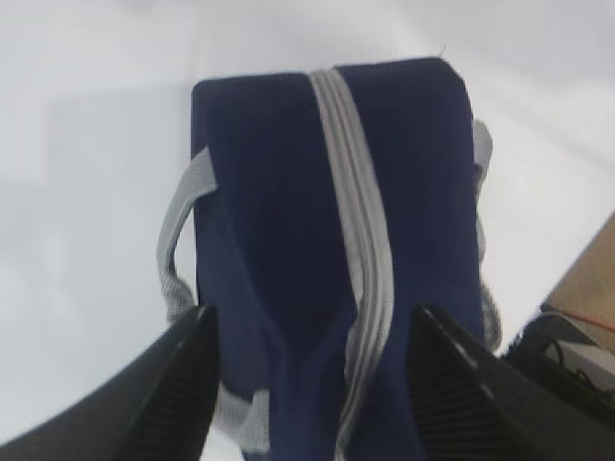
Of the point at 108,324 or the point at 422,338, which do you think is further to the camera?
the point at 108,324

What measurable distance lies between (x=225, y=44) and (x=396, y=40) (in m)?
0.15

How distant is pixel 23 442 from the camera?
0.07m

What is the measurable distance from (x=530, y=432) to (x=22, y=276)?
40.7cm

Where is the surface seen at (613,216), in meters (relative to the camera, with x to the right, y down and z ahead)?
(0.247, -0.012, 0.400)

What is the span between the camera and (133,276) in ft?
1.25

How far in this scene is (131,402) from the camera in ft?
0.25

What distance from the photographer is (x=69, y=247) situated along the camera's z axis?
38.8cm

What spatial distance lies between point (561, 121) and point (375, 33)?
6.80 inches

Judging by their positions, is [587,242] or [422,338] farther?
[587,242]

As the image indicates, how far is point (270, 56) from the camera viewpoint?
0.41m

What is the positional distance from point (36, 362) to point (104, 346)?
53 mm

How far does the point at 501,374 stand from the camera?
0.284 ft

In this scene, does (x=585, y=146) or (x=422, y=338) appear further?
(x=585, y=146)

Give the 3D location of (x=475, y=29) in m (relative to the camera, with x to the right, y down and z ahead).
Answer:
(0.146, -0.175, 0.423)

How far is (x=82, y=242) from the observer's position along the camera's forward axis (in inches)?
15.27

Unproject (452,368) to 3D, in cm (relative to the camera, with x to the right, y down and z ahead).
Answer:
(2.7, 2.5, 9.2)

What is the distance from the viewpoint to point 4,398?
0.37 m

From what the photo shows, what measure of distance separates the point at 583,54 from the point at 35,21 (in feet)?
1.56

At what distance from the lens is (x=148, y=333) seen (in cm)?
37.5

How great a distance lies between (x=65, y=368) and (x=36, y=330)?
0.04m
